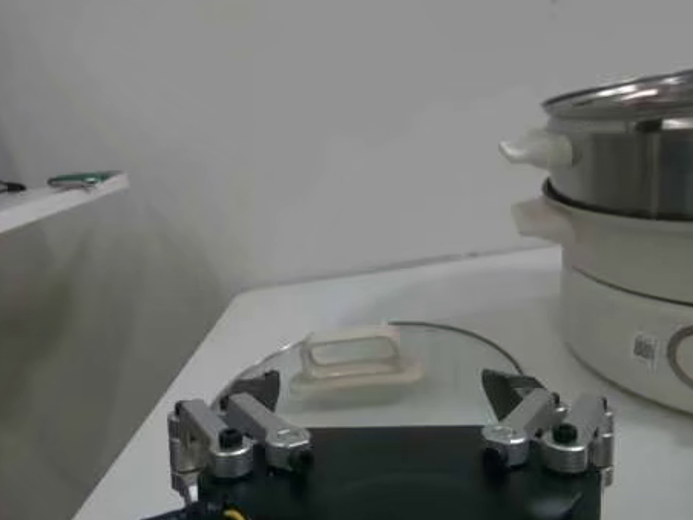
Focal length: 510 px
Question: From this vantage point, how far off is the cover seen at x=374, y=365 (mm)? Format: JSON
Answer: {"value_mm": 428}

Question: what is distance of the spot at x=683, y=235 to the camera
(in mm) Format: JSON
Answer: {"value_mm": 303}

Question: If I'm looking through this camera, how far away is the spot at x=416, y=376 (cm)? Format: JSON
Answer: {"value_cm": 41.5}

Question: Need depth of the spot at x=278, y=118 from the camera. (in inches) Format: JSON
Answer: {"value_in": 27.7}

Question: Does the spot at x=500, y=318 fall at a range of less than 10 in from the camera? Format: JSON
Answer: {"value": false}

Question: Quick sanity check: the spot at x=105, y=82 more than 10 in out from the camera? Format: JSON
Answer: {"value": true}

